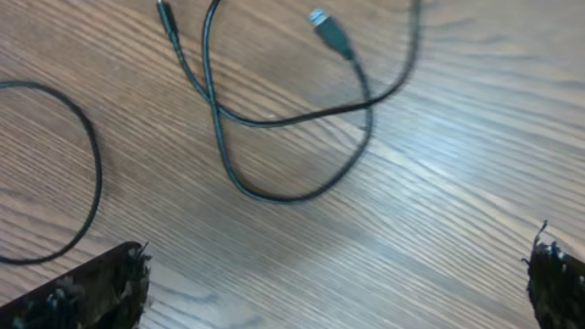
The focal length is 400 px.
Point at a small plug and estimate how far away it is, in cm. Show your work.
Position in the image: (328, 27)
Endpoints: (311, 12), (355, 56)
Apparent size = sqrt((355 - 311)^2 + (56 - 12)^2) = 62 px
True size: about 4.9 cm
Distance = focal length * true size / apparent size = 400 * 4.9 / 62 = 31.6 cm
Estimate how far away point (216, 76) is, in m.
0.305
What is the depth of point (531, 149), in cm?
31.7
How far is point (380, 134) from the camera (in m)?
0.310
